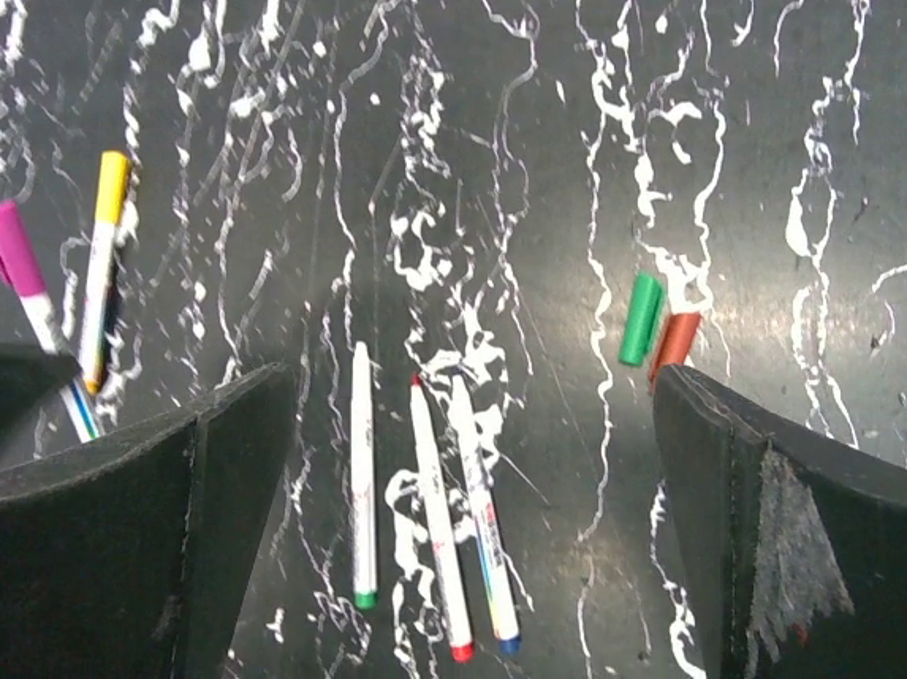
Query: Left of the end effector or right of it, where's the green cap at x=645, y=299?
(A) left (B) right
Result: B
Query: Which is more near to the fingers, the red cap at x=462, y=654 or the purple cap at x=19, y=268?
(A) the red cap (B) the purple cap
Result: A
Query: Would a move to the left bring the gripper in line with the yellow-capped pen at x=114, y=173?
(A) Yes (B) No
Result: A
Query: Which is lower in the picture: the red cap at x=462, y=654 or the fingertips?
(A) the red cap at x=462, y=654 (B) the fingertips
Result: A
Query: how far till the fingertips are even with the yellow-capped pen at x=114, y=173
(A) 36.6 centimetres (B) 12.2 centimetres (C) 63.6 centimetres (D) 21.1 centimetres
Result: D
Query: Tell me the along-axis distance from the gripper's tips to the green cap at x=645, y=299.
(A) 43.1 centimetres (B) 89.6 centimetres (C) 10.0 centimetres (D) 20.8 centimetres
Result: C
